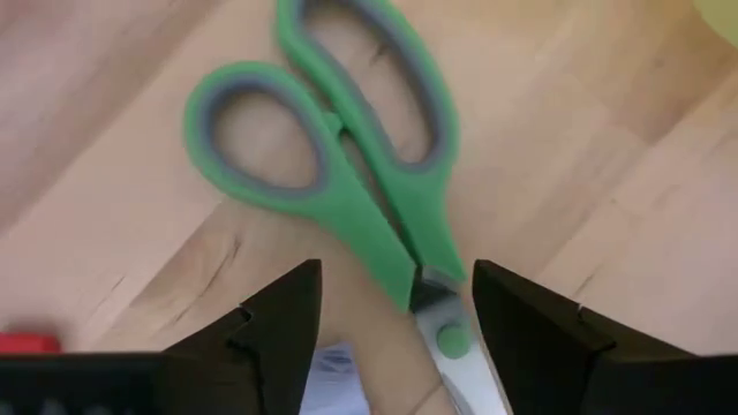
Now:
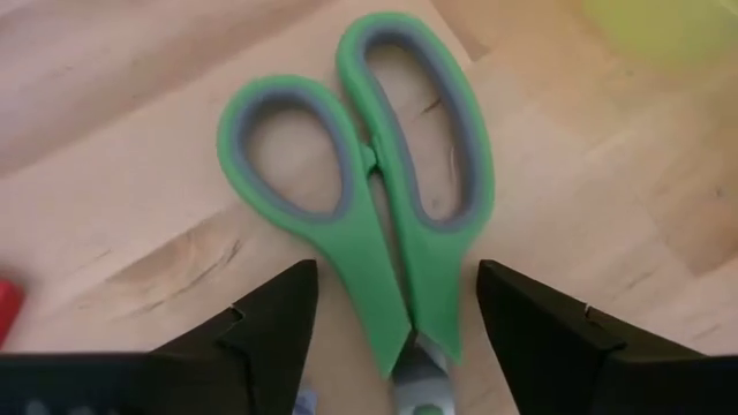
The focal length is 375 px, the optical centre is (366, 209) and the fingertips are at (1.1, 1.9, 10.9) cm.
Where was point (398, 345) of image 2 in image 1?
[408, 284]
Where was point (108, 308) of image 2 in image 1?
[142, 328]
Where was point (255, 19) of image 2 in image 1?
[179, 12]
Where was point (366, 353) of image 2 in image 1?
[379, 296]
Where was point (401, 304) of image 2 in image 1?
[401, 247]
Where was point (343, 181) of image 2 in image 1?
[316, 151]
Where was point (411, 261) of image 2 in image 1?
[399, 206]
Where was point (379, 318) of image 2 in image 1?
[382, 263]
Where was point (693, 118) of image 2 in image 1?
out of view
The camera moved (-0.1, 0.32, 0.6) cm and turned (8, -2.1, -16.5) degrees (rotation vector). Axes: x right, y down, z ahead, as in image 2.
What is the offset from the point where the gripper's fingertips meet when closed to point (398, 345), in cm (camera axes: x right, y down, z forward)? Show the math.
Same point in image 1: (408, 284)
Lens distortion: small
Corrected for the turn = (408, 284) rotated by (-8, 2.1, 16.5) degrees = (392, 352)
Shift in y = 352 - 345 = 7 px, too small to triangulate
Depth by eye ≈ 10.1 cm
Right of the camera = (x - centre x) · depth / focal length = (398 - 366) · 10.1 / 375 = 0.9 cm
Down from the camera = (y - centre y) · depth / focal length = (345 - 209) · 10.1 / 375 = 3.7 cm
Offset = (right, down, depth) - fingertips = (0.9, 3.7, 10.1) - (1.1, 1.9, 10.9) = (-0.2, 1.8, -0.8) cm
Is that point where the fingertips would close? maybe
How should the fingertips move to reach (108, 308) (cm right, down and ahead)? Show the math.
Same point in image 1: (142, 328)
Lens distortion: small
Corrected for the turn = (142, 328) rotated by (-8, 2.1, 16.5) degrees = (119, 315)
Shift in x = 119 - 108 = 11 px
Pixels from centre = 119 - 366 = -247 px
Depth = (focal length · move right - pixels from centre · move ahead) / shift = (375 · (-0.1) - (-247) · 0.6) / 11 = (-37.5 - (-148.2)) / 11 = 110.7 / 11 = 10.1 cm
Right of the camera = (x - centre x) · depth / focal length = (108 - 366) · 10.1 / 375 = -6.9 cm
Down from the camera = (y - centre y) · depth / focal length = (308 - 209) · 10.1 / 375 = 2.7 cm
Offset = (right, down, depth) - fingertips = (-6.9, 2.7, 10.1) - (1.1, 1.9, 10.9) = (-8.0, 0.8, -0.8) cm
Is that point where the fingertips would close? no
